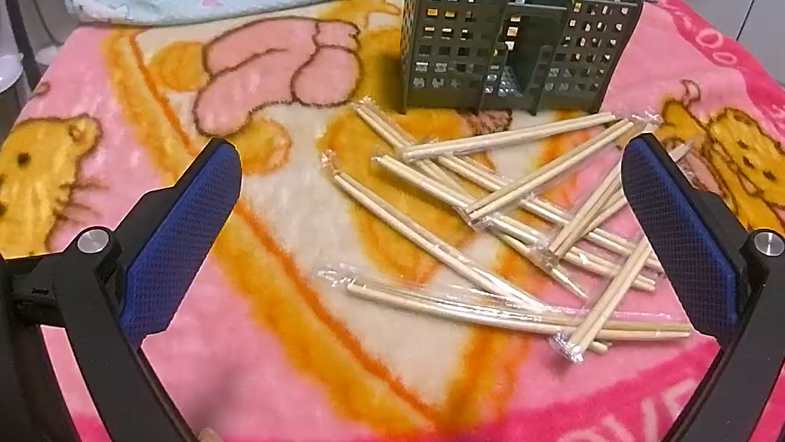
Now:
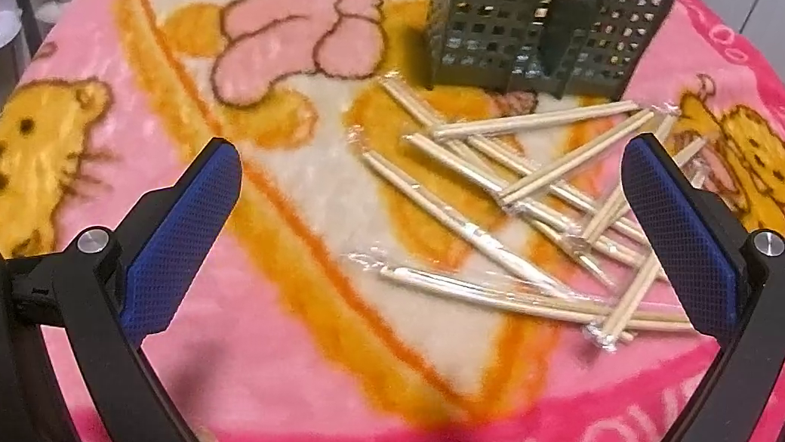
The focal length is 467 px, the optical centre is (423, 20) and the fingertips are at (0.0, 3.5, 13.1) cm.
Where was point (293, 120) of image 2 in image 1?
[270, 147]
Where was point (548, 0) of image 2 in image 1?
[518, 18]
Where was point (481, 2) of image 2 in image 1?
[446, 25]
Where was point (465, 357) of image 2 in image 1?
[432, 368]
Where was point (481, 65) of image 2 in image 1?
[452, 86]
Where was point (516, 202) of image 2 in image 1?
[484, 217]
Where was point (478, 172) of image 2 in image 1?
[447, 190]
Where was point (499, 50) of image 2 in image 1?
[468, 70]
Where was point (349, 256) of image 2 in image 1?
[319, 272]
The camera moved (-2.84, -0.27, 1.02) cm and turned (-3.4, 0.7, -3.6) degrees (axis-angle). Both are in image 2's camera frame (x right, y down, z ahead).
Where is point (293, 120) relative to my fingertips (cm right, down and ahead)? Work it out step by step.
Match in image 1: (270, 147)
Lens distortion: too large to triangulate
Estimated depth ≈ 28.9 cm
Right of the camera ≈ -8.4 cm
Down from the camera ≈ 6.5 cm
Offset = (right, down, depth) − fingertips = (-8.4, 6.5, 28.9) − (0.0, 3.5, 13.1) = (-8.4, 3.0, 15.8) cm
Would closing now pinch that exact spot? no
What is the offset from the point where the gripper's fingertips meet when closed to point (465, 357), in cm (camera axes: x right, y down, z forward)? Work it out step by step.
Match in image 1: (432, 368)
Lens distortion: too large to triangulate
Estimated depth ≈ 17.8 cm
Right of the camera ≈ 2.0 cm
Down from the camera ≈ 15.9 cm
Offset = (right, down, depth) − fingertips = (2.0, 15.9, 17.8) − (0.0, 3.5, 13.1) = (2.0, 12.4, 4.7) cm
Would closing now pinch that exact spot? no
